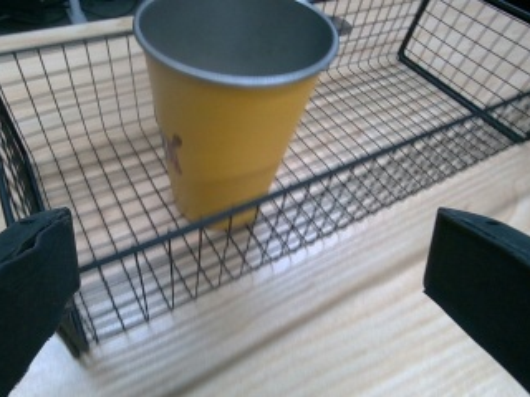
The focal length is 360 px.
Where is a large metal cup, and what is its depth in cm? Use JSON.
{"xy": [240, 53], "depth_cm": 19.8}
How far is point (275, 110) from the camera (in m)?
0.14
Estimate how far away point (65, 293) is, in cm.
8.1
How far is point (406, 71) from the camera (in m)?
0.35
